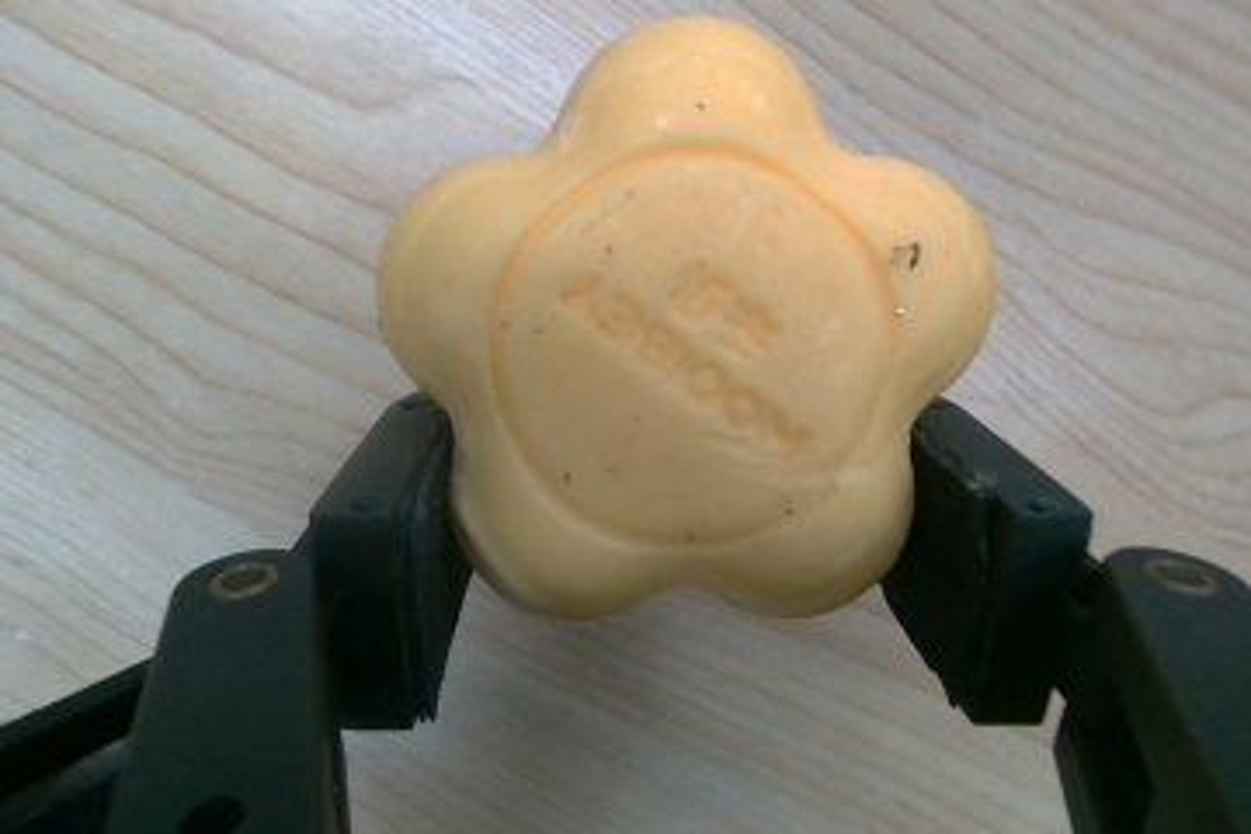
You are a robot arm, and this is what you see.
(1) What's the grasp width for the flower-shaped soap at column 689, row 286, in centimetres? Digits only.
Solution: 5.9
